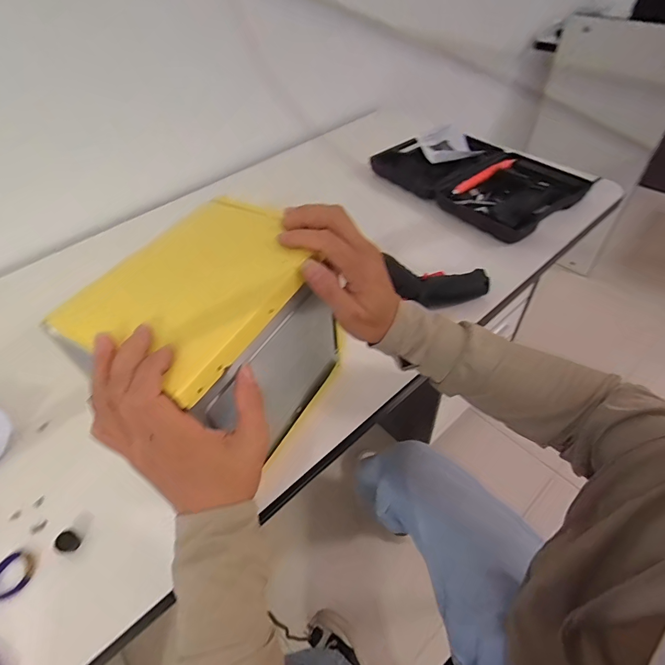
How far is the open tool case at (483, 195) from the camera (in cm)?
72.3
